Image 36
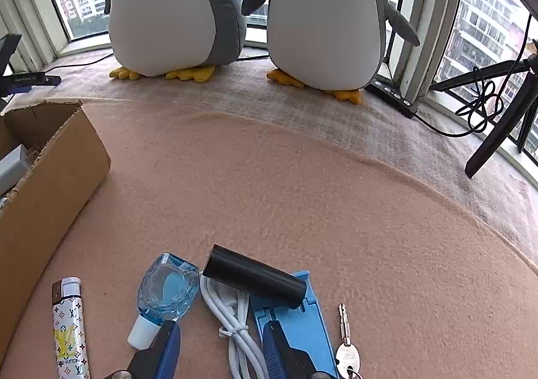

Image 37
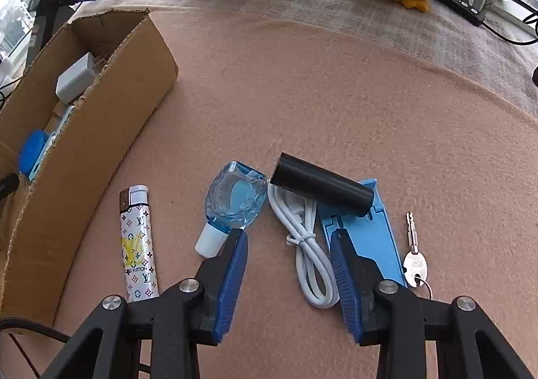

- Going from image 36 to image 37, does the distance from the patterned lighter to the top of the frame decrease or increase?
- decrease
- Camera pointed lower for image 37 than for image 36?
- yes
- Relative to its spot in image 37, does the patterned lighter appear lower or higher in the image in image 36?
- lower
